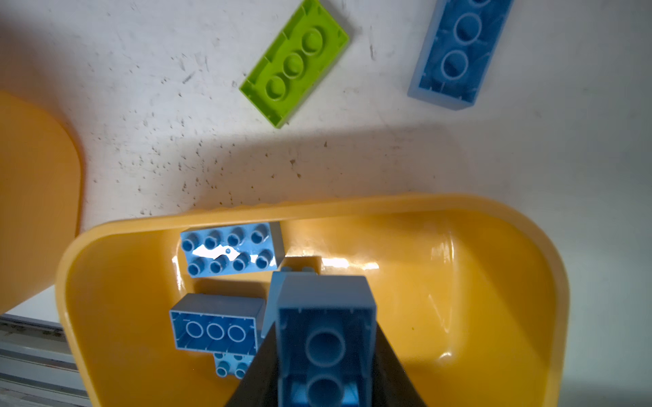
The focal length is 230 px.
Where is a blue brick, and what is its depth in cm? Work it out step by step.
Pixel: (327, 306)
Edges: (277, 340), (375, 340)
Apparent span = 375 − 277 = 98 px
True span ≈ 3.0 cm
Depth = focal length × true span / apparent span = 230 × 3.0 / 98 = 7.0 cm
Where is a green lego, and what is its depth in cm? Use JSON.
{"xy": [311, 41], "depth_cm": 13.4}
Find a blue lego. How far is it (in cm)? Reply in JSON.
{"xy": [467, 23], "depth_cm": 11.4}
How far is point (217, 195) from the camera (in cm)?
16.8
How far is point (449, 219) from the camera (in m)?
0.151
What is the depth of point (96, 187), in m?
0.177
